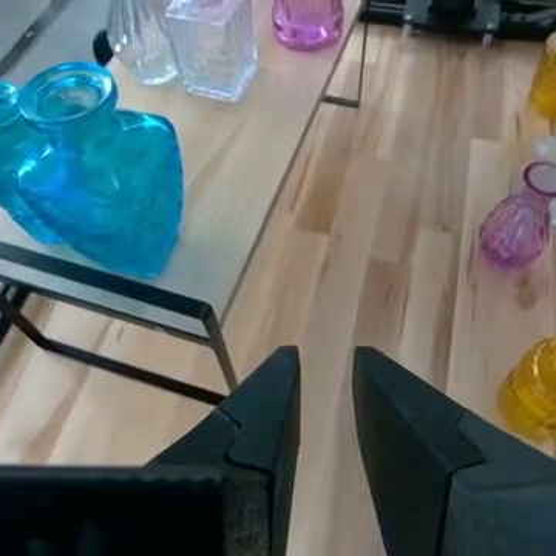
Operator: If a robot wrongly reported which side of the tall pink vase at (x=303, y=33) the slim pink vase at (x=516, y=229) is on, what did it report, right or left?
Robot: left
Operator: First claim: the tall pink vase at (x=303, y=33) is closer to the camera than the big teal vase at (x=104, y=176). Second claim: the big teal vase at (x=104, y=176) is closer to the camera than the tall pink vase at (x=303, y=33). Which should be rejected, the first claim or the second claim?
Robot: the first claim
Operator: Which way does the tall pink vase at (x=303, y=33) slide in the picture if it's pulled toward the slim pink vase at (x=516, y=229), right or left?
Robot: right
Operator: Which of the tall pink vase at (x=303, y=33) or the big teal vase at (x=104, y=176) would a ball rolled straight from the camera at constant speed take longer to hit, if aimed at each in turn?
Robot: the tall pink vase
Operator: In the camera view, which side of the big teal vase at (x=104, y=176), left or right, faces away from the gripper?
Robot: left
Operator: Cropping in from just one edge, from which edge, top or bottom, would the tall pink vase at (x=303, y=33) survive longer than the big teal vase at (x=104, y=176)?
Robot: bottom
